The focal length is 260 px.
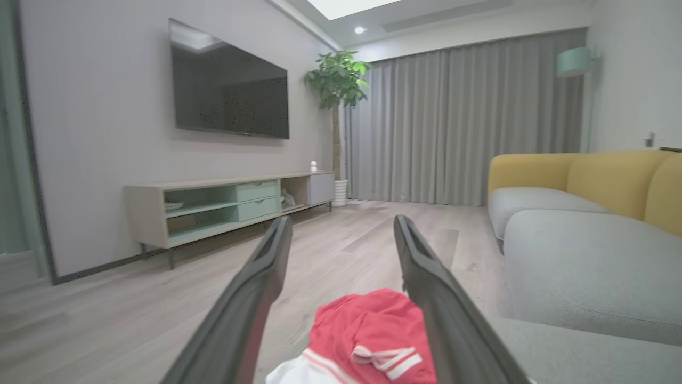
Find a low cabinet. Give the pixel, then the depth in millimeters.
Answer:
[224,202], 1954 millimeters

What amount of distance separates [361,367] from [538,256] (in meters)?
0.766

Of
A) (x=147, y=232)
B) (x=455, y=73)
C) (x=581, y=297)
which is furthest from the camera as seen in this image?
(x=455, y=73)

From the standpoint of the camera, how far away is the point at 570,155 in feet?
7.531

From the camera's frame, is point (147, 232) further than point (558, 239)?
Yes

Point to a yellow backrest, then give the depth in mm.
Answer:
[586, 176], 1876 mm

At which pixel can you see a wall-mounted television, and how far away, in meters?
(229, 96), 2.117 meters

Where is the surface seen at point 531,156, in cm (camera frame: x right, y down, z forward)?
(183.2, -45.7, 246.5)

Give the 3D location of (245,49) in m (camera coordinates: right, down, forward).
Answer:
(-0.872, -1.398, 2.337)

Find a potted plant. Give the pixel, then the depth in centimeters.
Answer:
[336, 80], 315.0 centimeters

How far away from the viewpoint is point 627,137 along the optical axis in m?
1.931

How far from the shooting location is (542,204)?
1.546 metres

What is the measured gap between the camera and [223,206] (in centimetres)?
186.2

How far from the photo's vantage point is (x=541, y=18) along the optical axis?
284.7 centimetres

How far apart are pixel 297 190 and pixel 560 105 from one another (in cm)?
318.4

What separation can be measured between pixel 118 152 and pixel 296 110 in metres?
1.871

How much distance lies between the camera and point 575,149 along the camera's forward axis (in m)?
2.917

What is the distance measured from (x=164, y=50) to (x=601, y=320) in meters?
2.483

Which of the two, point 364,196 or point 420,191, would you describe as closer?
point 420,191

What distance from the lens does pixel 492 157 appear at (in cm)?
329.6

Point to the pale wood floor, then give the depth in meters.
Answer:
[133, 309], 1.145 meters

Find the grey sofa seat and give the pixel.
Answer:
(586, 351)

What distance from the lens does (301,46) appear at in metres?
3.039
